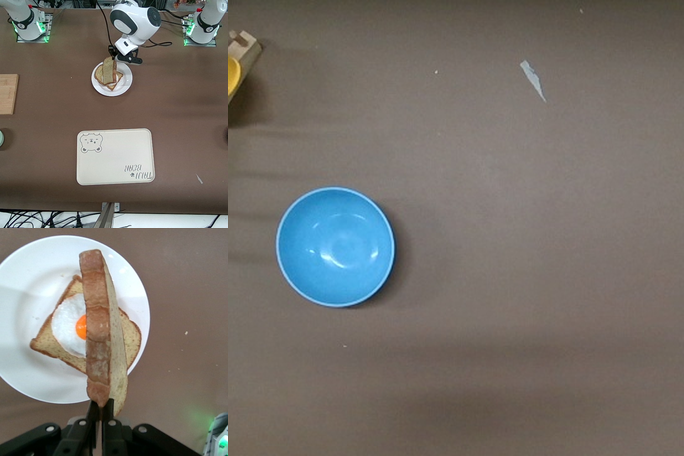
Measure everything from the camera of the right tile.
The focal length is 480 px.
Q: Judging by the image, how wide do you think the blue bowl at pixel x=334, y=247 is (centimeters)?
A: My estimate is 13.3 centimeters.
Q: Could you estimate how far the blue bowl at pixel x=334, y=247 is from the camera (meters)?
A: 0.581 meters, roughly.
